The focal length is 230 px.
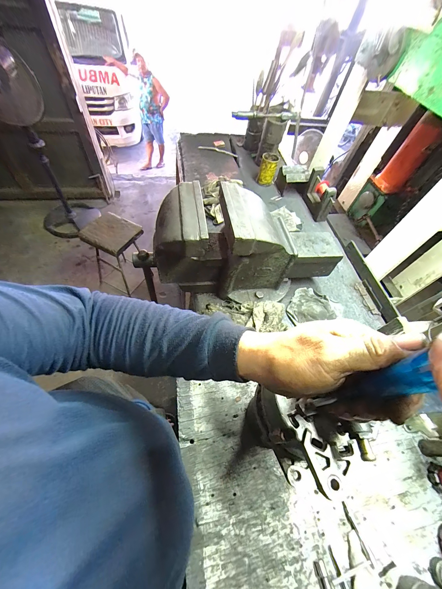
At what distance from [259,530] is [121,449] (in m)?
0.343

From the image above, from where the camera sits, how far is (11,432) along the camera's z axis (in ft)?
0.510

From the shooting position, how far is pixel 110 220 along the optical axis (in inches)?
50.07

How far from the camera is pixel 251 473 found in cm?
44.3

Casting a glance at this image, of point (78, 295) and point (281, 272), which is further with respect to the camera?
point (281, 272)

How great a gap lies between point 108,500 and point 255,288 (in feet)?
1.806

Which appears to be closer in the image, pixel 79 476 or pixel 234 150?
pixel 79 476

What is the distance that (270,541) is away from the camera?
1.294 feet

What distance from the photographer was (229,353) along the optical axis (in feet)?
0.710

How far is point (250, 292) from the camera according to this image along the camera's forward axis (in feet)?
2.202

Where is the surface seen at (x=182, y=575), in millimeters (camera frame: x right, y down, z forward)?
(-41, 300, 242)

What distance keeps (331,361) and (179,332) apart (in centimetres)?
15.2

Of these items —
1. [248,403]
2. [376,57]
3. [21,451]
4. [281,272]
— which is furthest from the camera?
[376,57]

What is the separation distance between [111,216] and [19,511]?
4.594 feet

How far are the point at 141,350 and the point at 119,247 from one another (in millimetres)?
1060

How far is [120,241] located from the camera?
48.67 inches

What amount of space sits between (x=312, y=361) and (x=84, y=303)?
0.260 metres

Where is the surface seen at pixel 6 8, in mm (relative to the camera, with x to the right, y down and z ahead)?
(-1159, -1545, 1225)

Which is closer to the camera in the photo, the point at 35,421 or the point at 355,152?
the point at 35,421

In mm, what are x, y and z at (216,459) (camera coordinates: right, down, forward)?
(-8, 327, 450)

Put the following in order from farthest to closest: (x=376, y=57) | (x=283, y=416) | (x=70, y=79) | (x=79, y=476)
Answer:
(x=70, y=79)
(x=376, y=57)
(x=283, y=416)
(x=79, y=476)

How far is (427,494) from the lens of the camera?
17.89 inches

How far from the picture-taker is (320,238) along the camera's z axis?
66.8 cm
